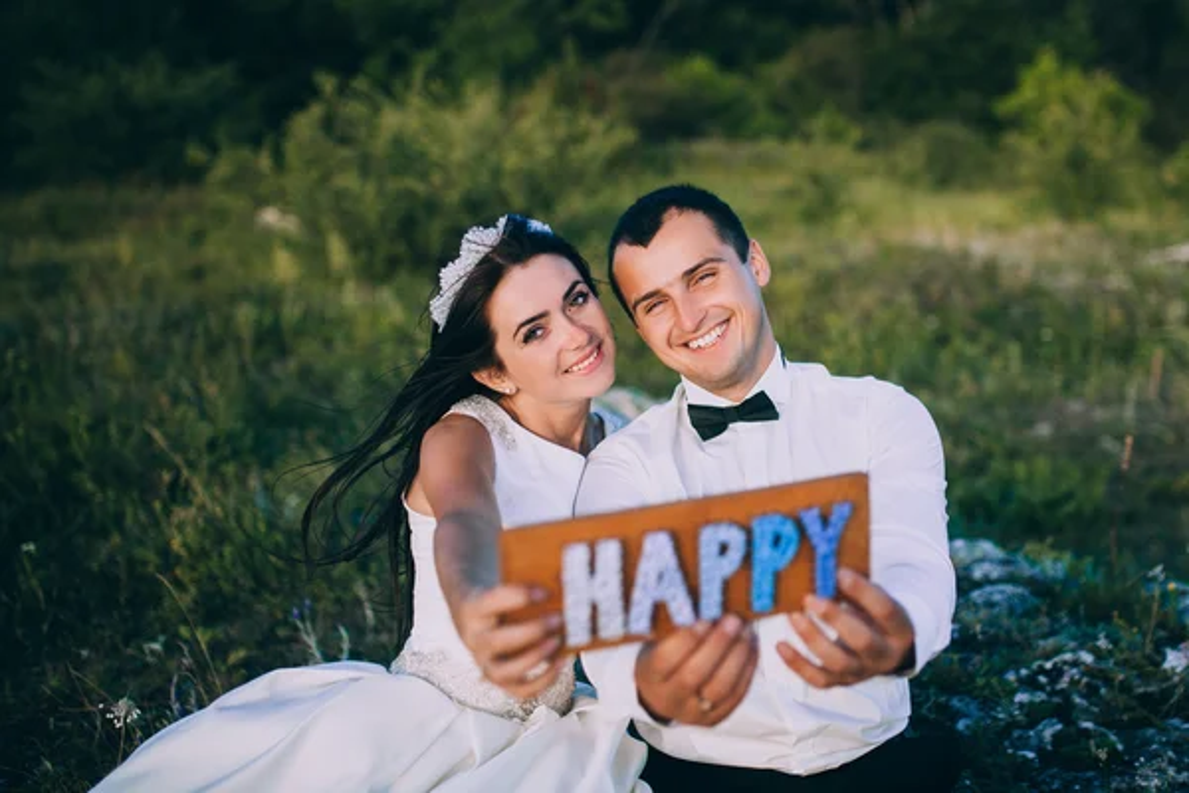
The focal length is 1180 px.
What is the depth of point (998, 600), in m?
4.371
